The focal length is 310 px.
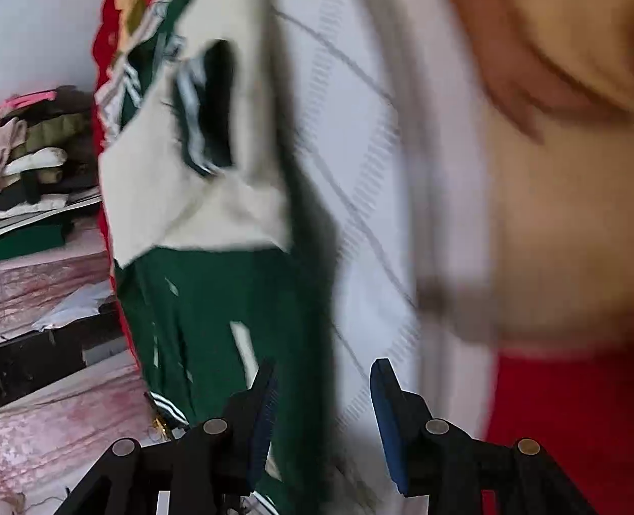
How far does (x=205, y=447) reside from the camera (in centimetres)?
6.3

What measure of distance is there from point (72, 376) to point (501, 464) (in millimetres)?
2485

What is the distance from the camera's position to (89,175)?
1.340 m

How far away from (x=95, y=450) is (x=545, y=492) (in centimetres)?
266.2

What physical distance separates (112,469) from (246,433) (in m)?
0.039

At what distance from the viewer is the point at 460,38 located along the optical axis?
7.5cm

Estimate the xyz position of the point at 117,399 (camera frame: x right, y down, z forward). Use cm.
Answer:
(-145.2, 98.3, 174.7)

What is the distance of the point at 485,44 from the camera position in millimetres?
71

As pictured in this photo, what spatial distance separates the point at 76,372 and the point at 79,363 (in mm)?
169

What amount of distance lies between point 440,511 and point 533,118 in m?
0.105

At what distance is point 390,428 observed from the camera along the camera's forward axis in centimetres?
8.0

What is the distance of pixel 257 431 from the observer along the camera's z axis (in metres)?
0.078

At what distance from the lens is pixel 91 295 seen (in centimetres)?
157.4

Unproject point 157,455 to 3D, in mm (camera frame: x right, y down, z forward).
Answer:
(-43, 51, 63)

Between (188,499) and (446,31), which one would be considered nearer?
(188,499)

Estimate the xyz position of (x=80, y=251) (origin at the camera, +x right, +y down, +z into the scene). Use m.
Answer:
(-1.359, -0.072, 1.422)

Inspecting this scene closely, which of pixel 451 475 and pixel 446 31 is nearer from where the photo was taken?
pixel 451 475

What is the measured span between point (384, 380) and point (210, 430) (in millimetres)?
59

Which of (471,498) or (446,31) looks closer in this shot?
(471,498)

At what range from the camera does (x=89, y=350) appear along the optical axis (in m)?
1.870

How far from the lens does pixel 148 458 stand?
2.41 inches
